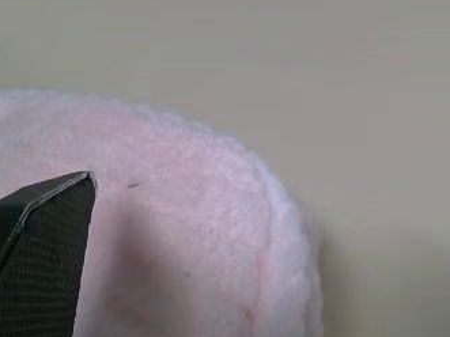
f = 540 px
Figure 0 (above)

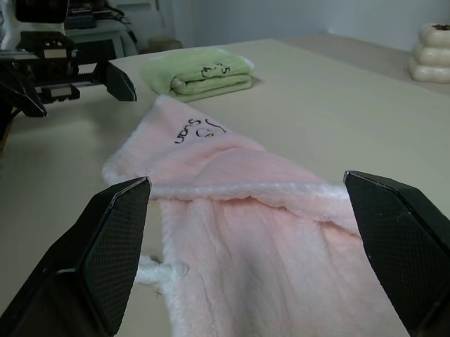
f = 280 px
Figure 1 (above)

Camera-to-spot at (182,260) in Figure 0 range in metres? Roughly 0.118 m.
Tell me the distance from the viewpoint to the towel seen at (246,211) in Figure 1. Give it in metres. Roughly 0.217 m.
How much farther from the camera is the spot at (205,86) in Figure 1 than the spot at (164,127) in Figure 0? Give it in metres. 0.274 m.
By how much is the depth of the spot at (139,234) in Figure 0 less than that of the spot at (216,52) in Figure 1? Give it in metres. 0.366 m.
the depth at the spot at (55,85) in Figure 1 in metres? Roughly 0.279 m.
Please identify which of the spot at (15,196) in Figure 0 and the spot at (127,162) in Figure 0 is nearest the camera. The spot at (15,196) in Figure 0.
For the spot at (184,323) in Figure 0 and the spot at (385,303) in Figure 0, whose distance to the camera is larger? The spot at (385,303) in Figure 0.
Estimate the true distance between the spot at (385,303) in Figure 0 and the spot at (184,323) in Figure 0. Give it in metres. Roughly 0.061 m.
